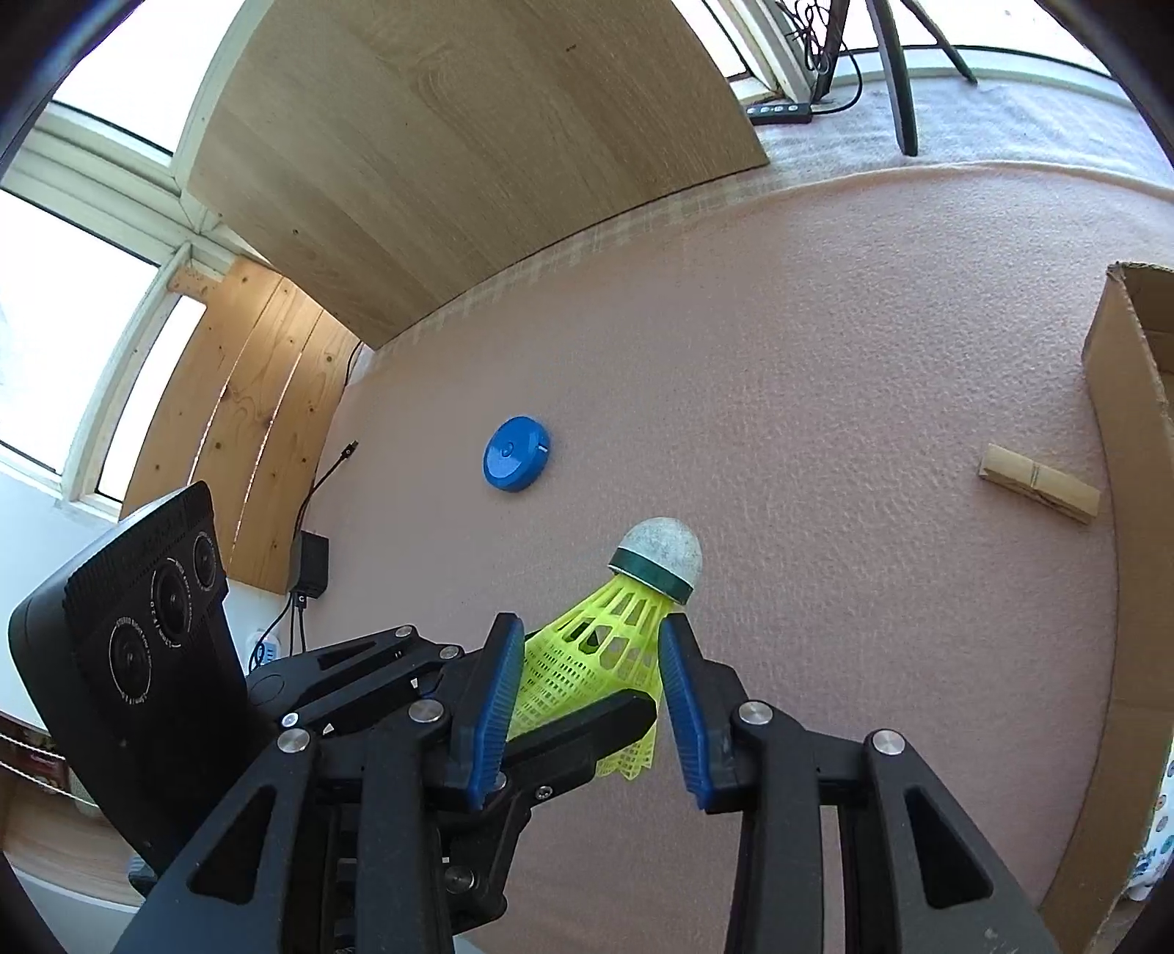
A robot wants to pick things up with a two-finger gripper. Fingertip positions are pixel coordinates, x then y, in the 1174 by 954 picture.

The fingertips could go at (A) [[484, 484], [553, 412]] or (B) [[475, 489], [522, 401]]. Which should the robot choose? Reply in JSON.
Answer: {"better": "A", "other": "slips"}

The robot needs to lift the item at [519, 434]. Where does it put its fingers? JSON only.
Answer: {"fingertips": [[495, 503], [547, 409]]}

